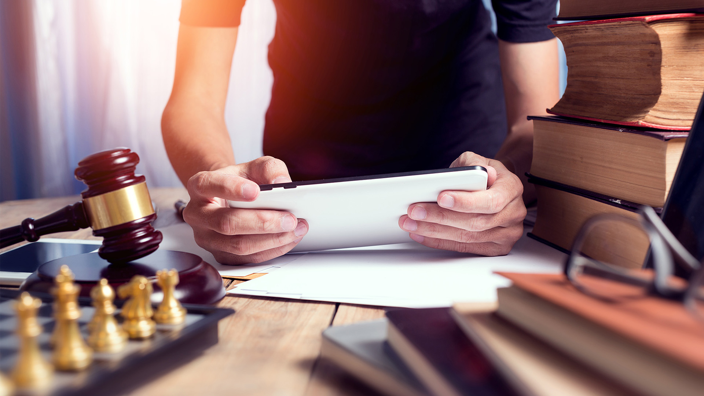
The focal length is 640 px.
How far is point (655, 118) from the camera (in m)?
0.561
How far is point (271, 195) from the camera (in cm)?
56.0
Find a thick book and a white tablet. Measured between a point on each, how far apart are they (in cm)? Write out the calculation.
Thick book: at (607, 158), depth ≈ 59.8 cm
White tablet: at (361, 204), depth ≈ 56.6 cm
Difference in the image plane ≈ 23.4 cm
Depth difference = 59.8 − 56.6 = 3.2 cm
Total distance = √(difference in the image plane² + depth difference²) = √(23.4² + 3.2²) = 23.6 cm
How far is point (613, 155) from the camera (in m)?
0.591
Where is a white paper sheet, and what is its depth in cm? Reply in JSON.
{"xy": [403, 275], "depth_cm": 56.5}
